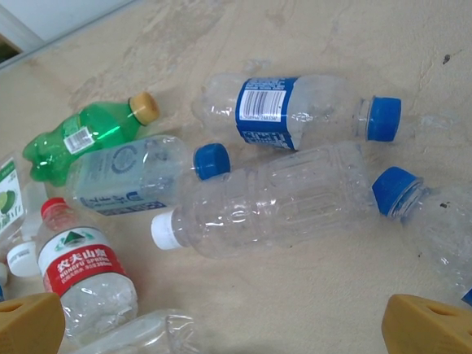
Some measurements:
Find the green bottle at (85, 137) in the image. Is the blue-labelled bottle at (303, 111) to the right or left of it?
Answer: Right.
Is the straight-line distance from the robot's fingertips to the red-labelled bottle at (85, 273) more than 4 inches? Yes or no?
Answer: Yes.
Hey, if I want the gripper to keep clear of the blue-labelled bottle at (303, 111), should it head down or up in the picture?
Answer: Down.
